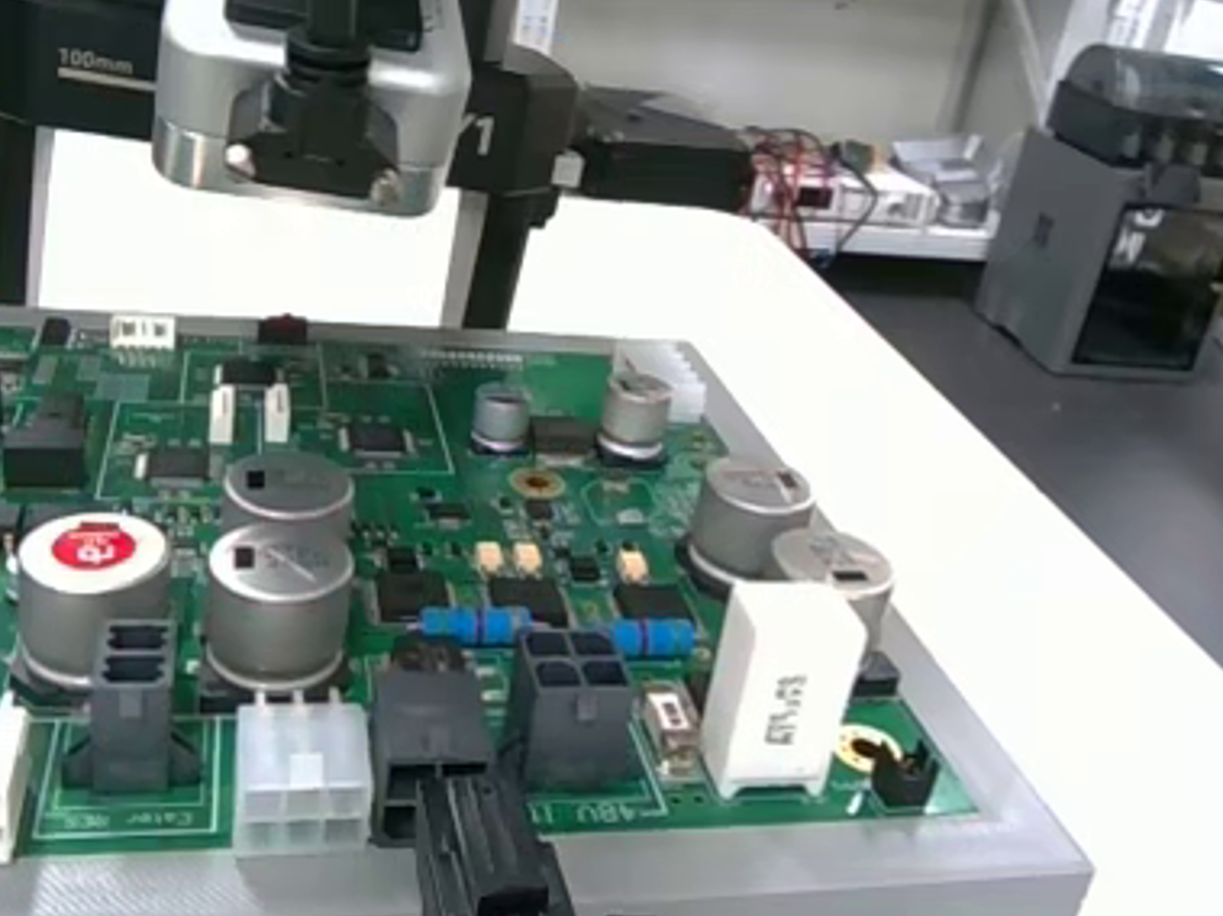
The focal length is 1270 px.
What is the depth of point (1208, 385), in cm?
265.9
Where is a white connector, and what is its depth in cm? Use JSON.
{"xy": [298, 778], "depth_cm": 13.7}
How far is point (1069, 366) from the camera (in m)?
2.64
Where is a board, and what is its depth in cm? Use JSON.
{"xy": [605, 472], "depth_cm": 23.1}
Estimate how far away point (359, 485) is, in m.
0.21
